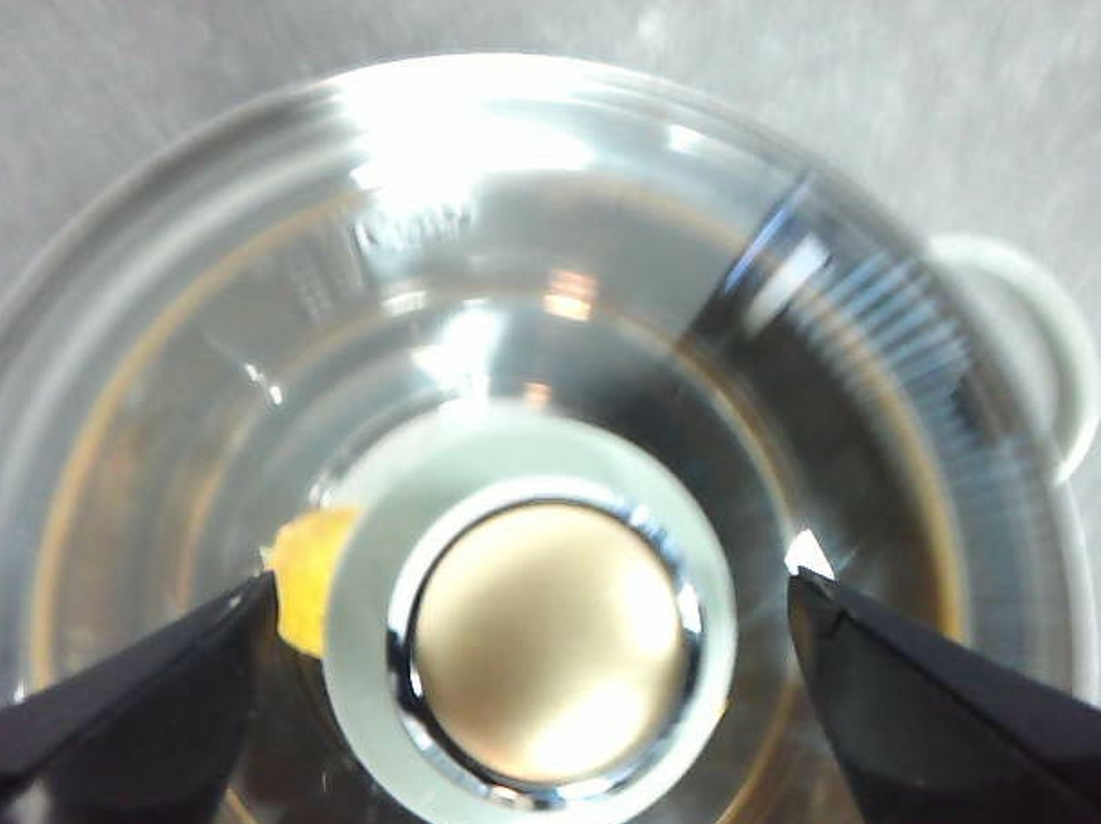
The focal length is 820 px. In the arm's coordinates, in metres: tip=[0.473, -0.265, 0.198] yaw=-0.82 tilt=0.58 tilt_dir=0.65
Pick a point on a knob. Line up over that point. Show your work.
Knob: pixel (532, 669)
Spot straight below the gripper: (535, 596)
Error right in the picture ≈ -0.001 m
Error up in the picture ≈ -0.011 m
Picture right, in the arm's axes = (cos(yaw), sin(yaw)) = (cos(-0.82), sin(-0.82)) = (0.682, -0.731)
Picture up, in the arm's axes = (-sin(yaw), cos(yaw)) = (0.731, 0.682)
Move = error right * picture right + error up * picture up = -0.001 * (0.682, -0.731) + (-0.011) * (0.731, 0.682) = (-0.009, -0.007) m
New position = tip + move = (0.473, -0.265) + (-0.009, -0.007) = (0.464, -0.272) m
Distance to move = sqrt((-0.009)^2 + (-0.007)^2) = 0.011 m
Already lined up (within 0.02 m)? 0.011 < 0.02, so yes
